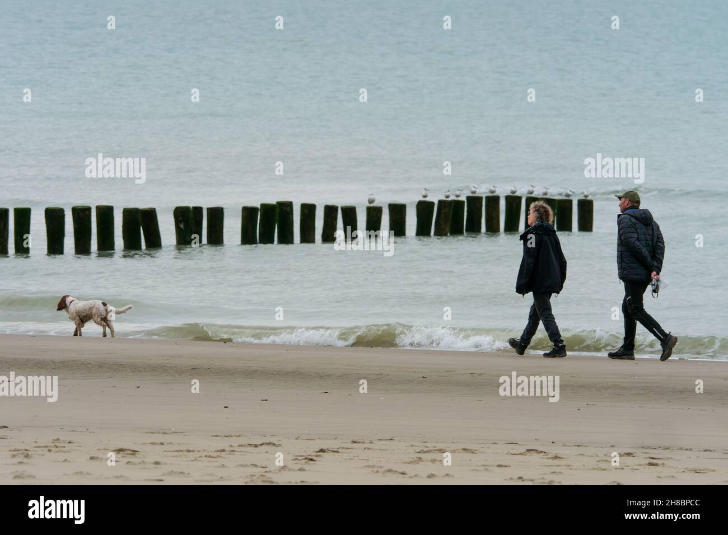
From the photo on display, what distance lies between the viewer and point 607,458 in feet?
17.1

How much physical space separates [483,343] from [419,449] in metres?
5.55

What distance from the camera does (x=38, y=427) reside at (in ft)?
19.2

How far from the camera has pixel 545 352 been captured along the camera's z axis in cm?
955

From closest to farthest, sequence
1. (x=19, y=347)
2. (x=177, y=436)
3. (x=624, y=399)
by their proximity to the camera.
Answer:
(x=177, y=436)
(x=624, y=399)
(x=19, y=347)

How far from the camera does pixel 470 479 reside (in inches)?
180

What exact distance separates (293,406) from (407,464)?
6.96 ft

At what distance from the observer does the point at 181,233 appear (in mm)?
19469

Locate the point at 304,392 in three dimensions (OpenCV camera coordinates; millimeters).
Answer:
(-456, 953, 7562)

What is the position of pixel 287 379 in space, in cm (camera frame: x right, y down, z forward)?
(-63, 92, 807)

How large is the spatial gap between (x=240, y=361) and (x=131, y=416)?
2397mm

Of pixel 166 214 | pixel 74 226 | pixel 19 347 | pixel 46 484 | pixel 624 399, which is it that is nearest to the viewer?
pixel 46 484

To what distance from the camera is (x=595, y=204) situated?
31.8 metres

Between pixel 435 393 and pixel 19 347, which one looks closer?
pixel 435 393

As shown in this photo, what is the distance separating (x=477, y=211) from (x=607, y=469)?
17.3 meters

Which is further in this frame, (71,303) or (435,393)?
(71,303)

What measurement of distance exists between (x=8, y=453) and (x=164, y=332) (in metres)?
6.55

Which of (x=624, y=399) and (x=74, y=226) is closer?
(x=624, y=399)

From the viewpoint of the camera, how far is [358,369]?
8.53 m

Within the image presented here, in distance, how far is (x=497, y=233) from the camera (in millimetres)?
21922

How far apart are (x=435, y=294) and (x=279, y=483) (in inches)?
443

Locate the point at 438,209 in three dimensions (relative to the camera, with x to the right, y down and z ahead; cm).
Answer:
(161, -126, 2145)
